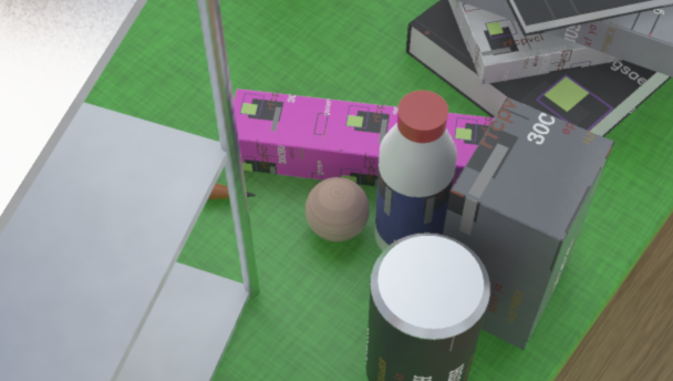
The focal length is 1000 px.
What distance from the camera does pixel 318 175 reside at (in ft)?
2.40

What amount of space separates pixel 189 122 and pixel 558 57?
28.1 centimetres

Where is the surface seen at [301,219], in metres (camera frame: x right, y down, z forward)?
(-0.025, 0.021, 0.718)

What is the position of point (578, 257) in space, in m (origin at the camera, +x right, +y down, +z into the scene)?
(0.168, 0.047, 0.700)

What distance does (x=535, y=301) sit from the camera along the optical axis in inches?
23.89

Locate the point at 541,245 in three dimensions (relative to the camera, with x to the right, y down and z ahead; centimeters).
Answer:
(11.4, 3.0, 55.7)

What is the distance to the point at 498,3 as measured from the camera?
29.13 inches

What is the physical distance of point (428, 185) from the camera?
0.62 meters

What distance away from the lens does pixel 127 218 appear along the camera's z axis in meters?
0.52

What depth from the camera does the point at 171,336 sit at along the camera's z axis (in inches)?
25.96

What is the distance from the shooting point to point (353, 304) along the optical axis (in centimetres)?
68.0

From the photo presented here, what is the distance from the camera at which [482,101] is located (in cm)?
76.8

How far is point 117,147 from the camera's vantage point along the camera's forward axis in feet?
1.78
